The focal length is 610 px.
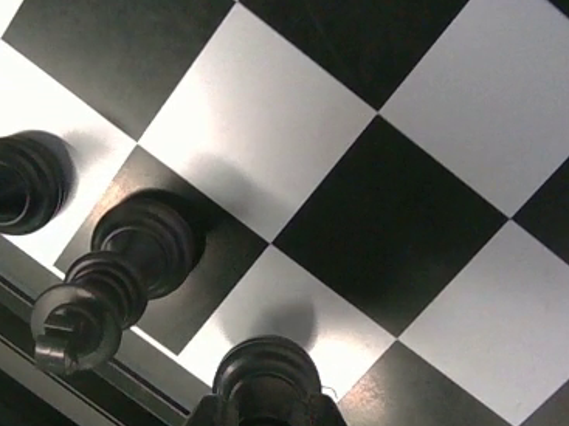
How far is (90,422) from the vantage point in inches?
6.72

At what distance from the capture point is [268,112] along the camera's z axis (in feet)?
0.36

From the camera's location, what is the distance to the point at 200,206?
0.381ft

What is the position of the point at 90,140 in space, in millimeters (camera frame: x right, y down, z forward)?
(-37, -14, 114)

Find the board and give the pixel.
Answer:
(430, 93)

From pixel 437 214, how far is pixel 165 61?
2.26 inches

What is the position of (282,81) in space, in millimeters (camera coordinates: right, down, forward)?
(0, -24, 109)

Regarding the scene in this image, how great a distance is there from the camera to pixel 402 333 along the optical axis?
121 millimetres

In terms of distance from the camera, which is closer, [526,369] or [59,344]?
[59,344]

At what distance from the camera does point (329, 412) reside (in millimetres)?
84

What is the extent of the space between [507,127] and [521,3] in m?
0.02

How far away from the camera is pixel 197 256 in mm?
118

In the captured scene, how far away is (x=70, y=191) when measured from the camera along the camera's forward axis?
117 mm

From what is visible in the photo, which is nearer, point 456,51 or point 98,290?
point 98,290

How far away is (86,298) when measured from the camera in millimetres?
81

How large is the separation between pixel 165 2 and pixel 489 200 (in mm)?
69

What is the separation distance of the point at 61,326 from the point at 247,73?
5.6 cm

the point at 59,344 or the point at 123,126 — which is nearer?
the point at 59,344
